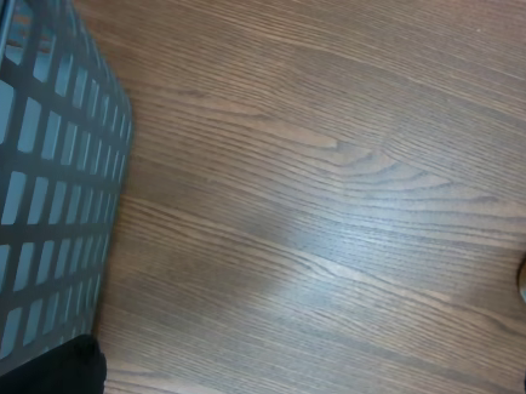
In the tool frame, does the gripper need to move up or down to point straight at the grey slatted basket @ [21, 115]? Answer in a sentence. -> For pointing at the grey slatted basket @ [21, 115], the required vertical shift in the gripper frame is up.
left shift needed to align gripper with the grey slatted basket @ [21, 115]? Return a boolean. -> true
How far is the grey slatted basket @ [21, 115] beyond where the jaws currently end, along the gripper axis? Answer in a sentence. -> For the fingertips to be even with the grey slatted basket @ [21, 115], the arm must advance 4.1 in.
